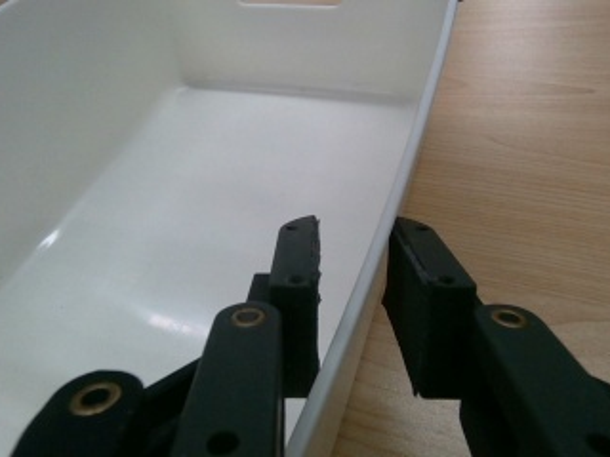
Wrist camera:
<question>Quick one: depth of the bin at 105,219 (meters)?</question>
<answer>0.232</answer>
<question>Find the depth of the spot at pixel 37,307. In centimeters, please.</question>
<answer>20.3</answer>
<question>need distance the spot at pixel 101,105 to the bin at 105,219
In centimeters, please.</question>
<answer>7.0</answer>
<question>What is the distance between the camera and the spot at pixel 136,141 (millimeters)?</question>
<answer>268</answer>
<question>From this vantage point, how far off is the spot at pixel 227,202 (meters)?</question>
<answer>0.227</answer>
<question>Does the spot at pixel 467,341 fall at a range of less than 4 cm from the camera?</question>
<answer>no</answer>
